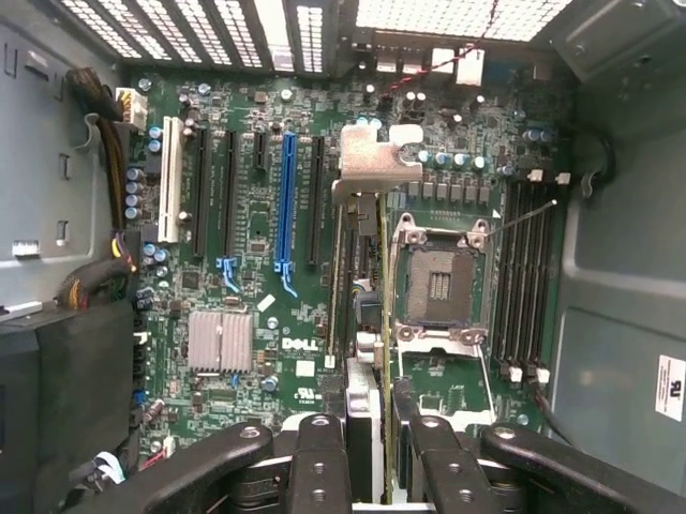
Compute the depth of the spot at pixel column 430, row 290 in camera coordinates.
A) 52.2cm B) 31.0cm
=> B)
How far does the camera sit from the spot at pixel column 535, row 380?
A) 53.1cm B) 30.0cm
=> B)
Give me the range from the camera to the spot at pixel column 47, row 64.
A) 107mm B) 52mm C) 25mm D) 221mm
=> D)
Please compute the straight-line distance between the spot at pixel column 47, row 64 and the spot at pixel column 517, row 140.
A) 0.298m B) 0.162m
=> A)
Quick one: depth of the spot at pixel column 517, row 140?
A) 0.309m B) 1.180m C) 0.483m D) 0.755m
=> A)
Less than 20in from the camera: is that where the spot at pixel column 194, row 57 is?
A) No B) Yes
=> B)
